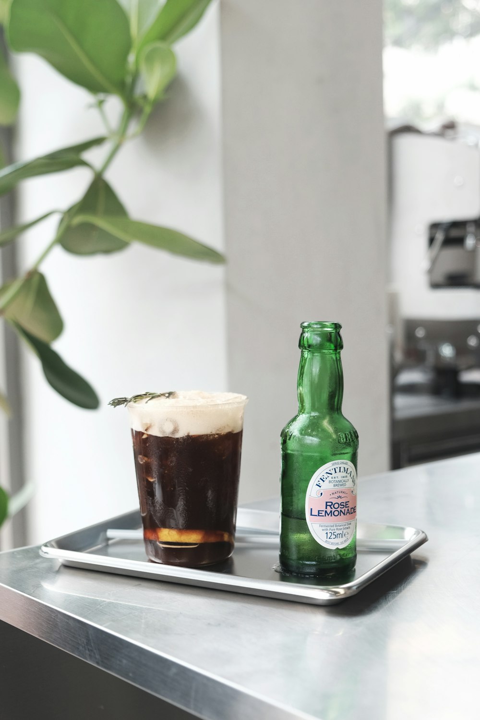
- What is the real-world size of the dark iced drink at its longest, in m? No need to be exact.
- Roughly 0.11 m
- Could a parallel gripper set to 0.09 m close around the dark iced drink?
- Yes
- Any idea how wide the green glass bottle is, in m? No need to be exact.
- Roughly 0.04 m
- What is the distance between the dark iced drink at (188,474) and the green glass bottle at (318,464), measured point to point, in m? No need to be exact.
- Roughly 0.08 m
- What is the real-world size of the stainless steel tray at its longest, in m? No need to be exact.
- Roughly 0.24 m
- I'd like to know the distance between the stainless steel tray at (242,563) and the rosemary sprig garnish at (139,397). [m] No need to be exact.
- Roughly 0.12 m
- Let me know the length of the green glass bottle. [m] No need to be exact.
- Roughly 0.15 m
